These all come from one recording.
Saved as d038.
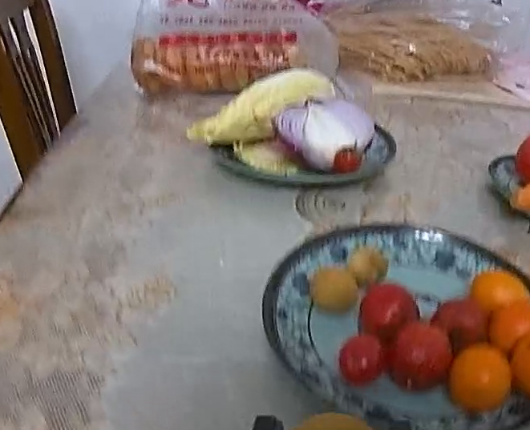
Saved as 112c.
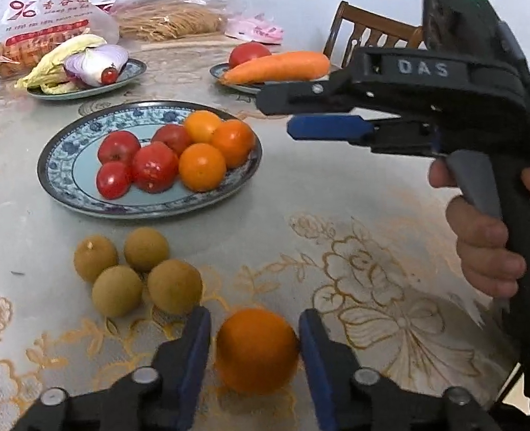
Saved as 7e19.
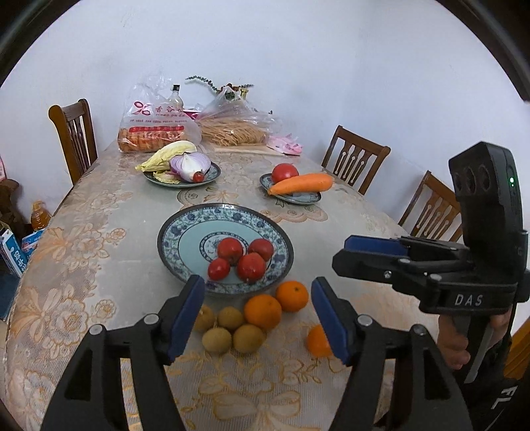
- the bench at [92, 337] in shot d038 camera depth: 264 millimeters.
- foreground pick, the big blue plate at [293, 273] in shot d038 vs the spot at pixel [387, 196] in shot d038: The big blue plate at [293, 273] in shot d038.
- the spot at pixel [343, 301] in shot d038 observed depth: 263 millimeters.
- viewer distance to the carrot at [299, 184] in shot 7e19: 411 millimeters.
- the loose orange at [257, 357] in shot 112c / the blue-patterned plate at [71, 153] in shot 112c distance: 220 millimeters.
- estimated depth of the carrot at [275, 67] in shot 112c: 375 millimeters.
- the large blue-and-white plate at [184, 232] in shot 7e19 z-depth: 270 millimeters.
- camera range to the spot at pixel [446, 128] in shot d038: 560 millimeters.
